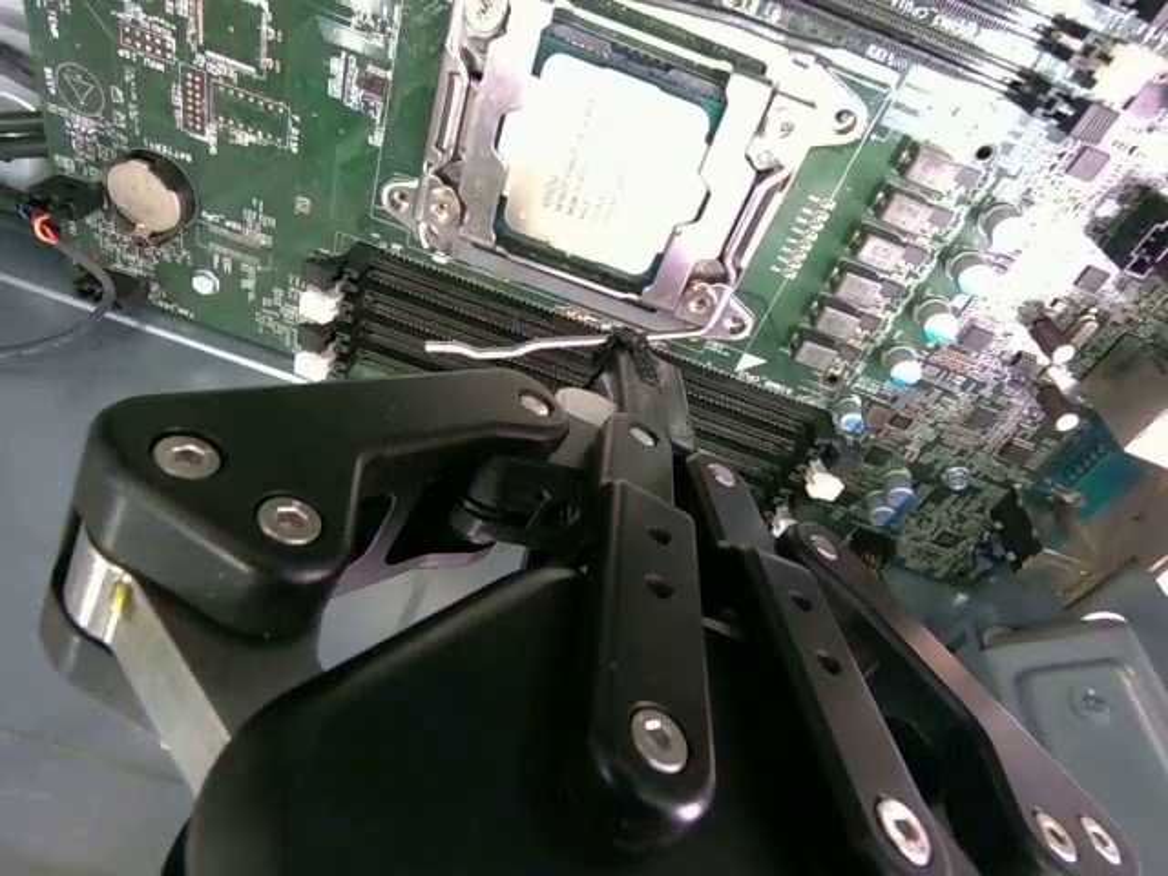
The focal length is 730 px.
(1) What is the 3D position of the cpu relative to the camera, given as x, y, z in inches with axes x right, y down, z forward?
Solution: (0.1, -2.5, 6.6)
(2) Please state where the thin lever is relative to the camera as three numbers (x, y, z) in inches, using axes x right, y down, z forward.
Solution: (-1.0, -0.9, 8.2)
